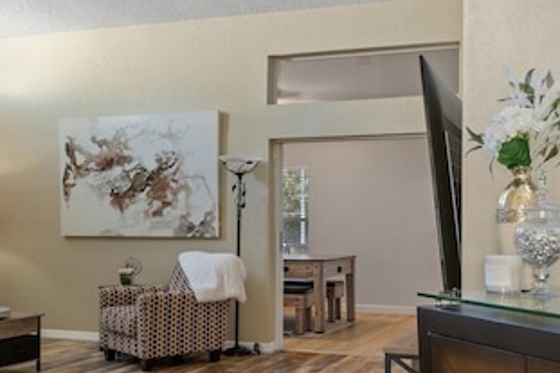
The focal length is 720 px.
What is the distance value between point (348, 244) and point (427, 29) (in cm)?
419

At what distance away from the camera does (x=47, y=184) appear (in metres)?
7.36

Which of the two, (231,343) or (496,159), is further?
(231,343)

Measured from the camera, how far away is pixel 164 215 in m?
6.81

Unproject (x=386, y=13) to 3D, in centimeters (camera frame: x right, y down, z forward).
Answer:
(92, -148, 623)

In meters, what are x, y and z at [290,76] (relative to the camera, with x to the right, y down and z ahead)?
(0.11, -1.04, 6.91)

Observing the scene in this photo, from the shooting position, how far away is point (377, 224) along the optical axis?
958 centimetres

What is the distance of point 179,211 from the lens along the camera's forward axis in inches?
266

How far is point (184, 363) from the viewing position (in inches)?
233

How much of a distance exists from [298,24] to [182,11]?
1056mm

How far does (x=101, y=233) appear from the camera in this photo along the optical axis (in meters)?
7.03

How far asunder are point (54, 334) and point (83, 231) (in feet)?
3.56

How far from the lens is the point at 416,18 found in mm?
6135

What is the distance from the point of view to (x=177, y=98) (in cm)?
689

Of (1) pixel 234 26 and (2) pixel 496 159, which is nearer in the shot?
(2) pixel 496 159

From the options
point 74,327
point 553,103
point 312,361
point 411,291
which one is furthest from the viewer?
point 411,291

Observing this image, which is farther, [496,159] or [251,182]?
[251,182]

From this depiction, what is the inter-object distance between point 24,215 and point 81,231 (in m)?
0.75

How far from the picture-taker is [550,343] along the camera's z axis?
4.78 ft

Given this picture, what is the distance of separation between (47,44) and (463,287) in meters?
6.20

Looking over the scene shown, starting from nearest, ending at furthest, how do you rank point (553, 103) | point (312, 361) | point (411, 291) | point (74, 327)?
point (553, 103) < point (312, 361) < point (74, 327) < point (411, 291)

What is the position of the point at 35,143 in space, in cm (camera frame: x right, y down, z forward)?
(-249, -43, 743)

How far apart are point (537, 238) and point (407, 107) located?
14.3 ft
